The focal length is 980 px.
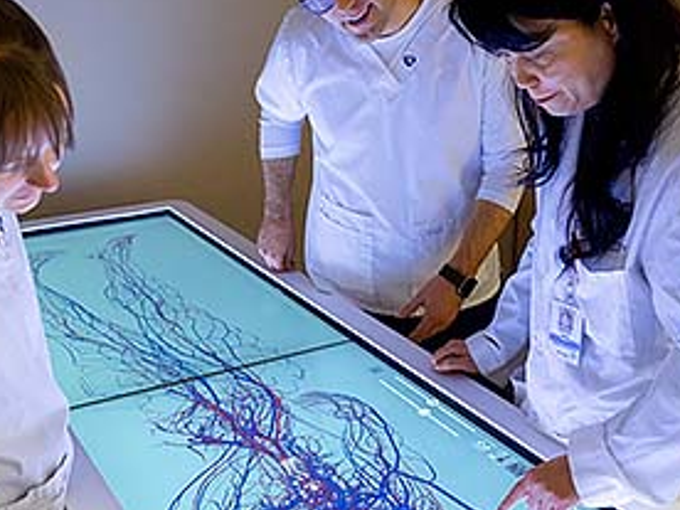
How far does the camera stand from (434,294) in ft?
5.81

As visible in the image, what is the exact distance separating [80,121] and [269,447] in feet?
5.02

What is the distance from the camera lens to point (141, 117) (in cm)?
261

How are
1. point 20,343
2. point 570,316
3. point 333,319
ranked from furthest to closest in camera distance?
point 333,319 → point 570,316 → point 20,343

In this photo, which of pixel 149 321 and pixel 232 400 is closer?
pixel 232 400

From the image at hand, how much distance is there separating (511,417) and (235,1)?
5.64ft

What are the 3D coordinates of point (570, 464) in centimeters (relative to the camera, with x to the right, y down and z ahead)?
(25, 23, 106)

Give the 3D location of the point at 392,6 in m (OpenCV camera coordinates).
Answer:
(0.09, -0.44, 1.76)

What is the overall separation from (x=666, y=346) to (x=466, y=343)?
0.35 metres

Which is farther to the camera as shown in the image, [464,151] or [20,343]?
[464,151]

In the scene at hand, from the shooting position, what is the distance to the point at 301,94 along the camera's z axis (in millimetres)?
1912

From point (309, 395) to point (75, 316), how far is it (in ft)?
1.62

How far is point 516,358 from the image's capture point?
1.45 meters

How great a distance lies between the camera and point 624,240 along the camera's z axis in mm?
1119

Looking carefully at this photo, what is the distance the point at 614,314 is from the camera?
3.84 ft

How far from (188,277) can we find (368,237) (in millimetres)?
350

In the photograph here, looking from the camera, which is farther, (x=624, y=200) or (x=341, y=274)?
(x=341, y=274)

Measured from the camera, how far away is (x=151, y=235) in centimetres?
207

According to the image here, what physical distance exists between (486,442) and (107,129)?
64.7 inches

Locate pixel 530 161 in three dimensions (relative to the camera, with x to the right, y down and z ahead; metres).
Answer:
(0.25, -0.12, 1.28)

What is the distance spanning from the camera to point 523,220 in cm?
323

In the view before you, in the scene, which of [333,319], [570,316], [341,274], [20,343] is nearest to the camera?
[20,343]

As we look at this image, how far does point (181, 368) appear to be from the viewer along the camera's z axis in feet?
4.80
